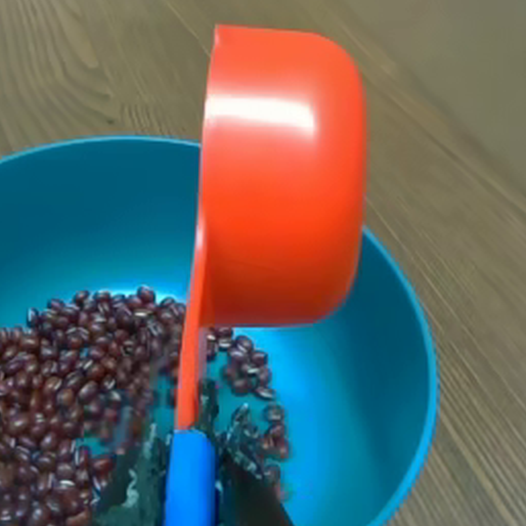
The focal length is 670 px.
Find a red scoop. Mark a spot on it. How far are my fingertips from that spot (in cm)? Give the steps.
Where the fingertips would meet: pixel (207, 474), depth ~ 9.5 cm
Red scoop: pixel (281, 172), depth ~ 11.4 cm
Ahead = object depth - fingertip depth = 11.4 - 9.5 = 1.9 cm
Right of the fingertips ~ 1.3 cm
Down from the fingertips ~ -4.5 cm
Straight-line distance = sqrt(ahead**2 + right**2 + down**2) = sqrt(1.9**2 + 1.3**2 + (-4.5)**2) = 5.1 cm
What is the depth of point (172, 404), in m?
0.24
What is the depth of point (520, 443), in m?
0.30
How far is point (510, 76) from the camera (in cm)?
45.1
